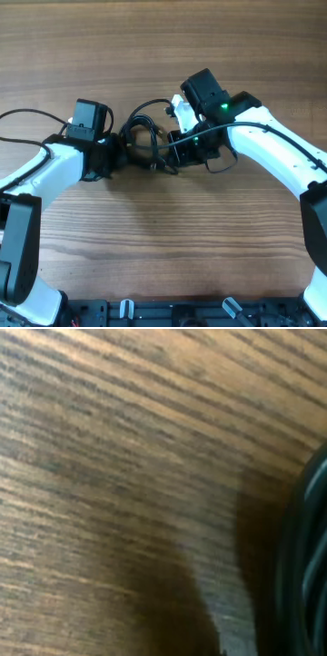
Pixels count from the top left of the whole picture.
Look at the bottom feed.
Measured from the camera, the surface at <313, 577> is 0.089 metres away.
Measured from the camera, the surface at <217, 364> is 0.081 metres away.
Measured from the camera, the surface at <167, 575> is 0.088 metres away.
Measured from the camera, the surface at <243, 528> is 0.089 metres away.
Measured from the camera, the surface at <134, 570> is 0.086 metres away.
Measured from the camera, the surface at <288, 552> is 0.087 metres away.
